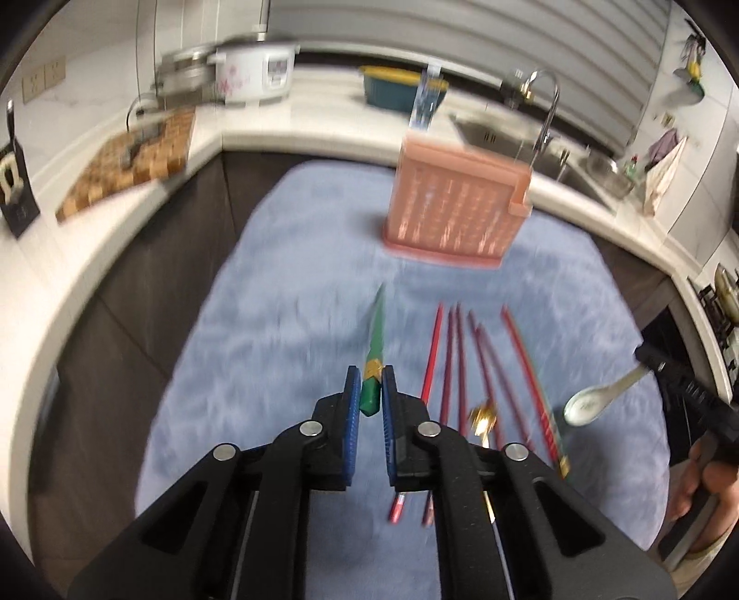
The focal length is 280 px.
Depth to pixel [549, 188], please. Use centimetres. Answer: Approximately 55.9 cm.
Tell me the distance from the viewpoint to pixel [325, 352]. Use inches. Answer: Approximately 10.5 in.
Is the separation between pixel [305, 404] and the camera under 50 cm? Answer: Yes.
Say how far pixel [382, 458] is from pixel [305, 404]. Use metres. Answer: Approximately 0.080 m.
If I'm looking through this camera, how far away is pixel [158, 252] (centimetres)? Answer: Approximately 40.6 cm.
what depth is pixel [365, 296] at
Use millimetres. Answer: Approximately 318 mm.
